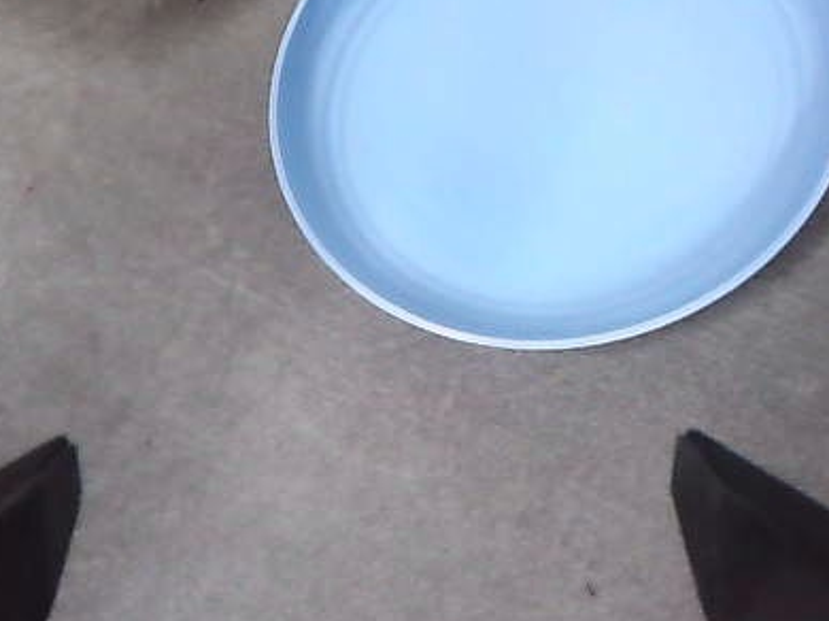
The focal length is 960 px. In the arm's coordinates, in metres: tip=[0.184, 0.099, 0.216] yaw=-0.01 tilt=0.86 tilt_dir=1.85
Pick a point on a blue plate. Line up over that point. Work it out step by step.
Blue plate: at (568, 73)
Going straight down, the gripper lands at: (576, 600)
Offset right in the picture ≈ 0.014 m
Offset up in the picture ≈ 0.180 m
Picture right, in the arm's axes = (cos(yaw), sin(yaw)) = (cos(-0.01), sin(-0.01)) = (1.000, -0.010)
Picture up, in the arm's axes = (-sin(yaw), cos(yaw)) = (0.010, 1.000)
Move = offset right · picture right + offset up · picture up = 0.014 · (1.000, -0.010) + 0.180 · (0.010, 1.000) = (0.016, 0.180) m
New position = tip + move = (0.184, 0.099) + (0.016, 0.180) = (0.200, 0.279) m
Distance to move = √(0.016² + 0.180²) = 0.181 m
Lined up already (within 0.02 m)? 0.181 ≥ 0.02, so no
